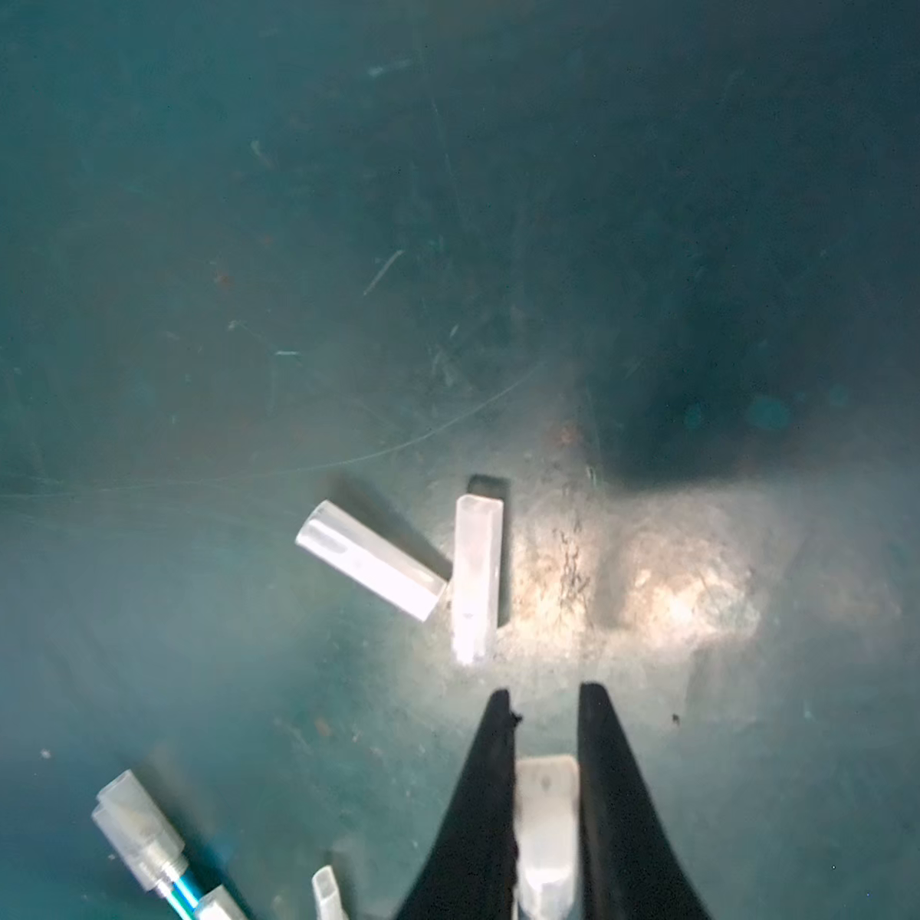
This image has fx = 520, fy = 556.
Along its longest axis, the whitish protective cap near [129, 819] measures five centimetres.
